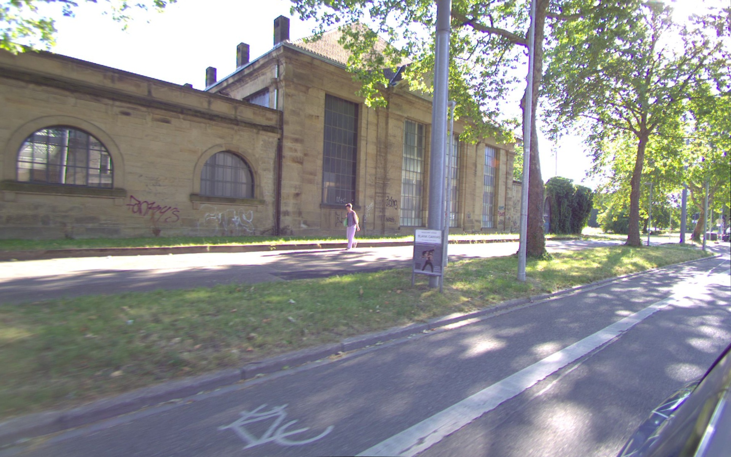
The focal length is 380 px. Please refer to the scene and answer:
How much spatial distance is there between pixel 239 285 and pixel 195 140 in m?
9.63

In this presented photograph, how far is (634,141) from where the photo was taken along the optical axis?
25.8 m

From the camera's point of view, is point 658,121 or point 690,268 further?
point 658,121

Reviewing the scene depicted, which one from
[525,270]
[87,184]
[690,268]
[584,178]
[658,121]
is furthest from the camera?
[584,178]

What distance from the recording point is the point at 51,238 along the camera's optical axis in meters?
11.4

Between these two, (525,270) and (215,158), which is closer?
(525,270)

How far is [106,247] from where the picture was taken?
960 cm

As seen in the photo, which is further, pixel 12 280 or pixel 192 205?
pixel 192 205

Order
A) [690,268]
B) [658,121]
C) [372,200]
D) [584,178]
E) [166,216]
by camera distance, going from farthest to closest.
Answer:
[584,178]
[658,121]
[372,200]
[690,268]
[166,216]

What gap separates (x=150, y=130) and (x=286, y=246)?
6.17 meters

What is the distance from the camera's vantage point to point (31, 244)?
945 centimetres

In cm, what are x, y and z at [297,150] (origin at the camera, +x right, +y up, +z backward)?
(-287, 321, -1708)

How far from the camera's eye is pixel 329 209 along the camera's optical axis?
18.5m

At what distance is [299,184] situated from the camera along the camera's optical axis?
17190 mm

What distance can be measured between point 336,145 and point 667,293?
14.3 meters

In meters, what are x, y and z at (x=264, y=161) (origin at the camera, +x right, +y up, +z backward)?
(-4.11, 2.58, -16.19)

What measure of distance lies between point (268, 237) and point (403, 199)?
33.6 ft

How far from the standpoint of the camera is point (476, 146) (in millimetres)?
27121

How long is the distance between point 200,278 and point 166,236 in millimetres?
7204

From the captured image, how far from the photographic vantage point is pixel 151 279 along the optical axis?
7.20 m

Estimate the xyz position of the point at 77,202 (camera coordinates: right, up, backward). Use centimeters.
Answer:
(-888, 66, -1185)

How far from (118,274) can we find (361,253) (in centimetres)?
728

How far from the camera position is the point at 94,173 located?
12.4 meters
